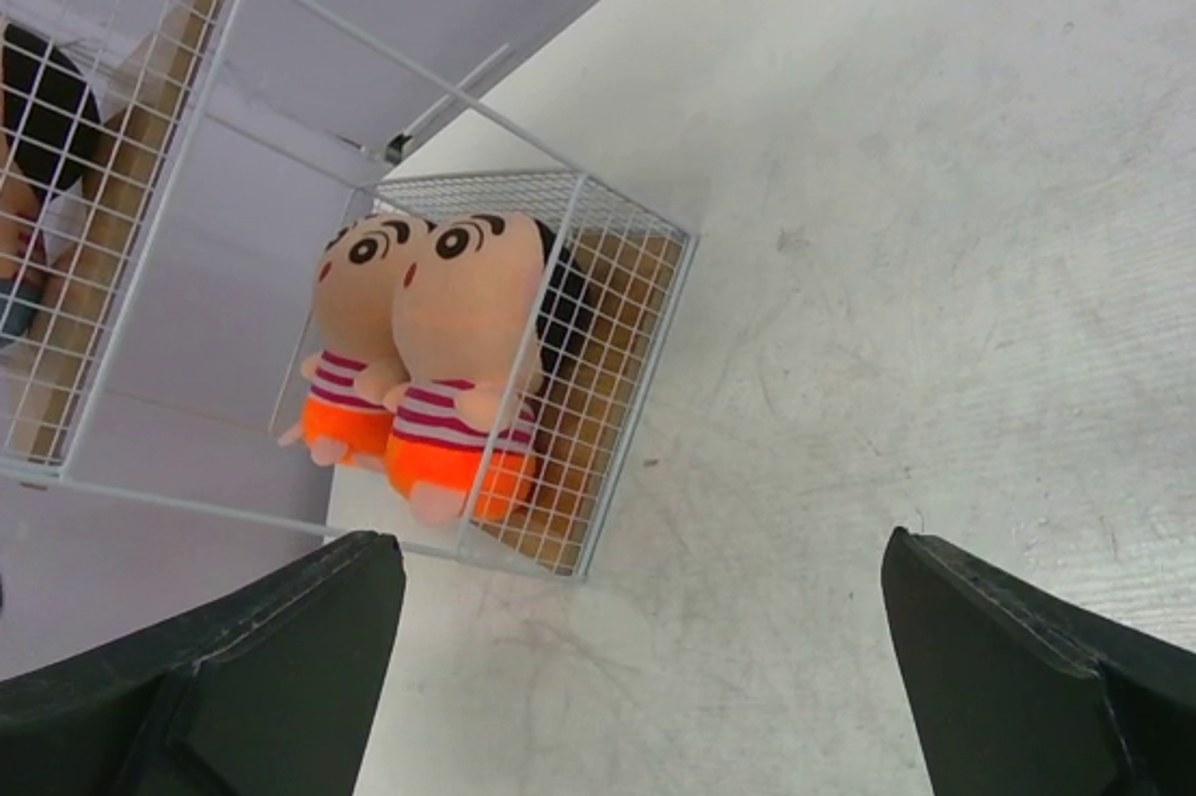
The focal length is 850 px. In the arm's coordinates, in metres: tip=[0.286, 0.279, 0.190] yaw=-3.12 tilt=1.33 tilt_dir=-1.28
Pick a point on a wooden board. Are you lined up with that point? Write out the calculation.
Wooden board: pixel (156, 76)
Where the gripper would land if it went straight down: (1073, 632)
Offset right in the image ~ -0.177 m
Offset up in the image ~ 0.185 m
Image right, in the arm's axes = (cos(yaw), sin(yaw)) = (cos(-3.12), sin(-3.12)) = (-1.000, -0.022)
Image up, in the arm's axes = (-sin(yaw), cos(yaw)) = (0.022, -1.000)
Move = offset right * image right + offset up * image up = -0.177 * (-1.000, -0.022) + 0.185 * (0.022, -1.000) = (0.181, -0.181) m
New position = tip + move = (0.286, 0.279) + (0.181, -0.181) = (0.467, 0.098) m
Length of the move = sqrt(0.181**2 + (-0.181)**2) = 0.256 m
Lined up (within 0.02 m)? 0.256 >= 0.02, so no
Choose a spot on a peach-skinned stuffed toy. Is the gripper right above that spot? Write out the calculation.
Peach-skinned stuffed toy: pixel (342, 426)
Where the gripper would land if it went straight down: (1073, 632)
Offset right in the image ~ -0.401 m
Offset up in the image ~ 0.160 m
Image right, in the arm's axes = (cos(yaw), sin(yaw)) = (cos(-3.12), sin(-3.12)) = (-1.000, -0.022)
Image up, in the arm's axes = (-sin(yaw), cos(yaw)) = (0.022, -1.000)
Move = offset right * image right + offset up * image up = -0.401 * (-1.000, -0.022) + 0.160 * (0.022, -1.000) = (0.405, -0.151) m
New position = tip + move = (0.286, 0.279) + (0.405, -0.151) = (0.691, 0.128) m
Length of the move = sqrt(0.405**2 + (-0.151)**2) = 0.432 m
Lined up (within 0.02 m)? 0.432 >= 0.02, so no
